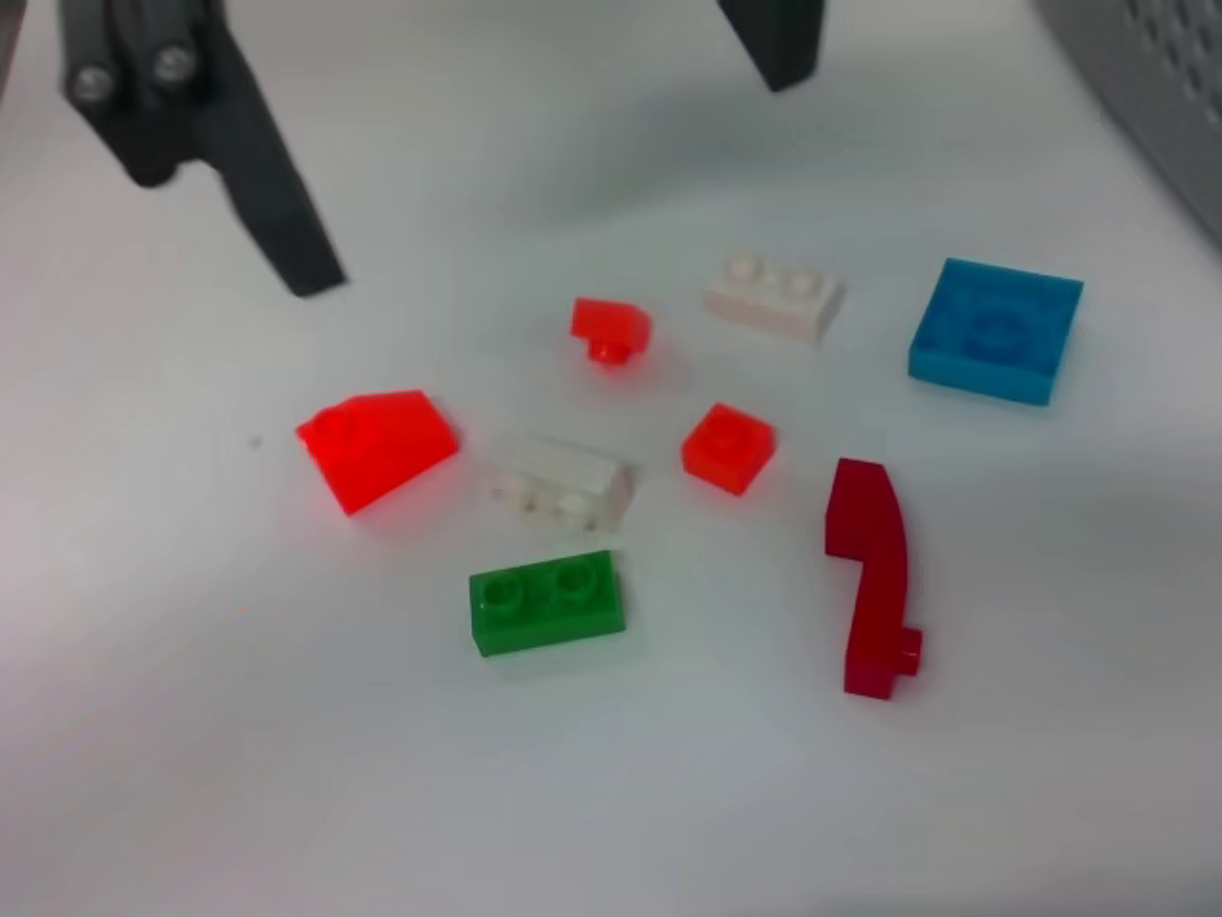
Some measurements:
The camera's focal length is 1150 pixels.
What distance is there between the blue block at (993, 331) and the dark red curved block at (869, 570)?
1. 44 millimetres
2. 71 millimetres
2
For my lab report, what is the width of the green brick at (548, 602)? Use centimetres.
1.8 centimetres
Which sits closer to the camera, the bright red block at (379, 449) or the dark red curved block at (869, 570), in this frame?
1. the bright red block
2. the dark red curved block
2
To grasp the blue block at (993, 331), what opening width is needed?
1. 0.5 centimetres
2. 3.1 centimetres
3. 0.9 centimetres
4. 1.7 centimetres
2
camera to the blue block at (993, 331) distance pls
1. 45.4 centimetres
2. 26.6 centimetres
2
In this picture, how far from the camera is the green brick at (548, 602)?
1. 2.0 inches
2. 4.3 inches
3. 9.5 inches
3
